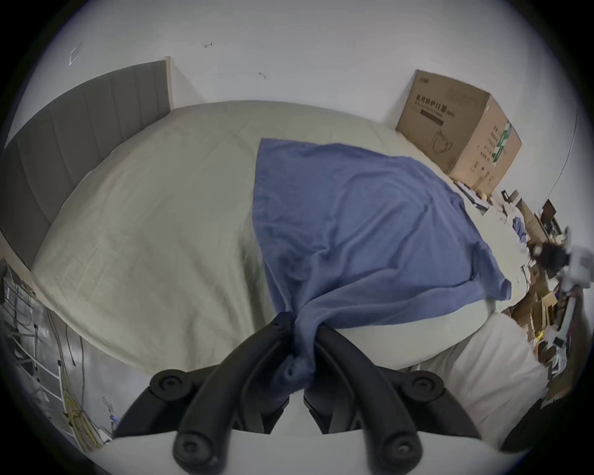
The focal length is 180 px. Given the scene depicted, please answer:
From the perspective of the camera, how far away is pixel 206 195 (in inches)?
10.25

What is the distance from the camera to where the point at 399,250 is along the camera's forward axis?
23.3 cm

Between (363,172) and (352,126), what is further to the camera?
(352,126)

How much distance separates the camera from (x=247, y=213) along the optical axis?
0.25 meters

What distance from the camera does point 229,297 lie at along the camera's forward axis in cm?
17.0

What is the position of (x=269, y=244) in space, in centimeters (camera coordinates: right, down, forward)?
(-3.4, 0.8, 21.1)

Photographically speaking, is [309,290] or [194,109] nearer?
[309,290]

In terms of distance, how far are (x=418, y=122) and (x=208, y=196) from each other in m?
1.17

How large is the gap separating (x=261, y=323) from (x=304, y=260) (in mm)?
85

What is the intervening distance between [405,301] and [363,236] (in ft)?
0.35

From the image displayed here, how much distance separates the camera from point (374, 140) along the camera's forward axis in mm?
583

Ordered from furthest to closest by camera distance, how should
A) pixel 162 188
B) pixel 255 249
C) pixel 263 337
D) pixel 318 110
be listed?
pixel 318 110
pixel 162 188
pixel 255 249
pixel 263 337

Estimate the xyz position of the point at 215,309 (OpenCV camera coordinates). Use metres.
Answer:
(-0.084, 0.073, 0.157)

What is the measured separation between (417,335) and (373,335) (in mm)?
72

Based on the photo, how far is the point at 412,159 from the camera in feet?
1.57

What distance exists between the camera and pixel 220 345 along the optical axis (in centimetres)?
13.6

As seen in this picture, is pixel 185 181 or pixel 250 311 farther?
pixel 185 181

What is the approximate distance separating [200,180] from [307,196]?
0.20 metres

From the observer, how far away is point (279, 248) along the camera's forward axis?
20.8 cm

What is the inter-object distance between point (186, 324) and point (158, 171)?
34.0 centimetres

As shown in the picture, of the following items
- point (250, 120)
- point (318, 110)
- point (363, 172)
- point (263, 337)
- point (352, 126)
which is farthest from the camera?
point (318, 110)

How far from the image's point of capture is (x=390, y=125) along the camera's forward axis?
3.125 ft

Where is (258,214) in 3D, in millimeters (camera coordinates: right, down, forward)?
(-56, -34, 245)
